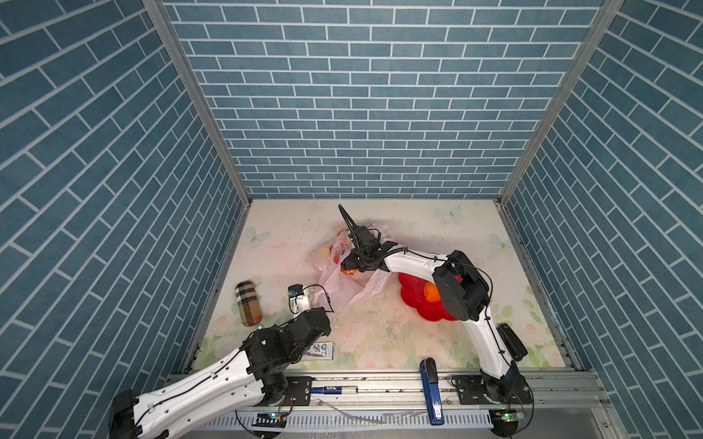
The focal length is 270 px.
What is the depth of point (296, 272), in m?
1.003
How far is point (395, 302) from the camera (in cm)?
92.9
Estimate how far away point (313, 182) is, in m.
1.200
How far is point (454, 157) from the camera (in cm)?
109.3
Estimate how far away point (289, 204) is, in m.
1.237
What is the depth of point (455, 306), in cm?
56.6
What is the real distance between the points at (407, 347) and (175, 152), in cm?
91.4
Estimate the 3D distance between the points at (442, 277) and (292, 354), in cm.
35.2
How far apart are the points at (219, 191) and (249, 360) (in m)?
0.747
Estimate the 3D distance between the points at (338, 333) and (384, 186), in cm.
65.3
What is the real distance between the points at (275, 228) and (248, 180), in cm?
25.8
